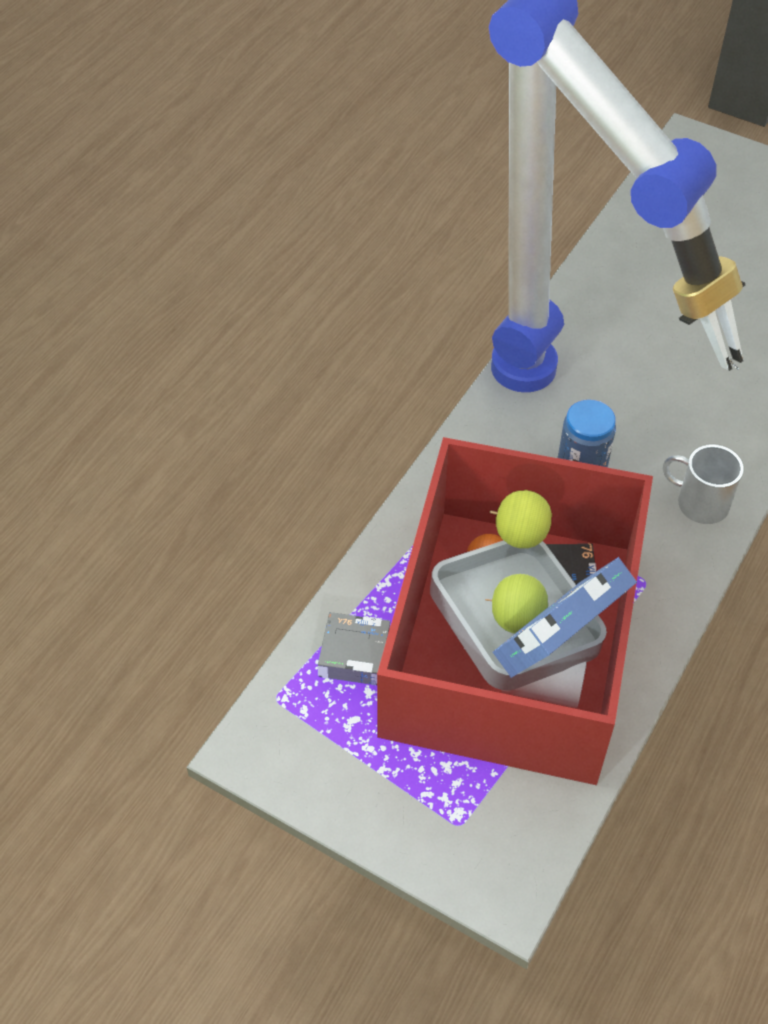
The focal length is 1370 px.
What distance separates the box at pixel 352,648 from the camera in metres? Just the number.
1.90
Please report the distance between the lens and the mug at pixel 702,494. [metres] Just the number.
2.02
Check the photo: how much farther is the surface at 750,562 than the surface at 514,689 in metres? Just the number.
0.95
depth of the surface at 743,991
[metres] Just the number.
2.26
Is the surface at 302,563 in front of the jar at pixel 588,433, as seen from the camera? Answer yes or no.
No.
